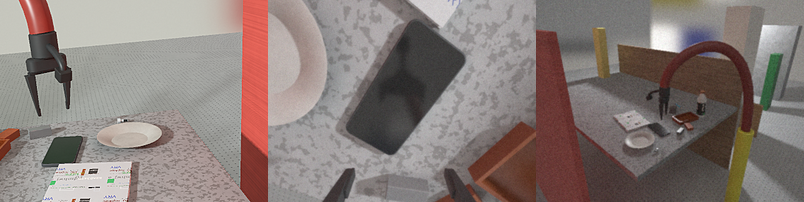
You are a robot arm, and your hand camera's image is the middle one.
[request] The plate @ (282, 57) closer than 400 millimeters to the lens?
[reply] yes
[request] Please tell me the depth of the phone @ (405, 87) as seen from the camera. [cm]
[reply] Depth: 17.7 centimeters.
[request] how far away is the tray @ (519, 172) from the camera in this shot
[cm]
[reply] Roughly 21.8 centimeters from the viewpoint.
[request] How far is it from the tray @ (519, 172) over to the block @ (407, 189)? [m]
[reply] Approximately 0.153 meters.
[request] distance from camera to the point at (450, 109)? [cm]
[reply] The point at (450, 109) sits about 19.3 centimeters away.
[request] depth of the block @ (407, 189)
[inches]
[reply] Estimated at 8.0 inches.
